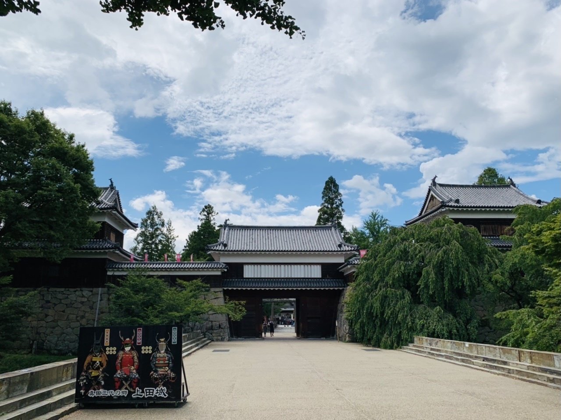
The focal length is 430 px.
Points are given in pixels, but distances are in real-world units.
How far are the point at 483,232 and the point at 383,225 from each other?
15973 millimetres

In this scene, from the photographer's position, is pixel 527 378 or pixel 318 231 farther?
pixel 318 231

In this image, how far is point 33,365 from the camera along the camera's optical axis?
19.0 m

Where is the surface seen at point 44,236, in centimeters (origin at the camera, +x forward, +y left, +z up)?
(1802, 988, -109)

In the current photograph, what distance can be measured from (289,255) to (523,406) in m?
20.5

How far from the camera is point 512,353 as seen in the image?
992 cm

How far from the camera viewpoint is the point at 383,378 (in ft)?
31.5

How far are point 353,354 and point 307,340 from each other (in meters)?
8.99

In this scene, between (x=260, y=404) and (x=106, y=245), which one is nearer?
(x=260, y=404)

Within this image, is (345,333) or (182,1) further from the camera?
(345,333)

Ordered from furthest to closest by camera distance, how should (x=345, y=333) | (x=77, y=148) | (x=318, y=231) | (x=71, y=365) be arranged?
1. (x=318, y=231)
2. (x=345, y=333)
3. (x=77, y=148)
4. (x=71, y=365)

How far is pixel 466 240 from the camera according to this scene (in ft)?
58.3

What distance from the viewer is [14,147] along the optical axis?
17.3 metres

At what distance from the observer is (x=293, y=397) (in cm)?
748

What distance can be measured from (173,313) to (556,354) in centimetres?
1381

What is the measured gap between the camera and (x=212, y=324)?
23938 millimetres

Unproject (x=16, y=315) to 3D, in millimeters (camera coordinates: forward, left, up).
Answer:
(16562, 10167, -4075)

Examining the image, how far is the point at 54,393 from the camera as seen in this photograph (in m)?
6.70

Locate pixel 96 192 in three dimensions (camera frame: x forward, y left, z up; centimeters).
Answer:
(1975, 844, 79)

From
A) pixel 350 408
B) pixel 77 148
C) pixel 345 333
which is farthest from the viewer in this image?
pixel 345 333

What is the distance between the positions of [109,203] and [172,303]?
878cm

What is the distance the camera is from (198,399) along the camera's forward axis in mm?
7406

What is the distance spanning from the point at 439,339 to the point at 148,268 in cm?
1545
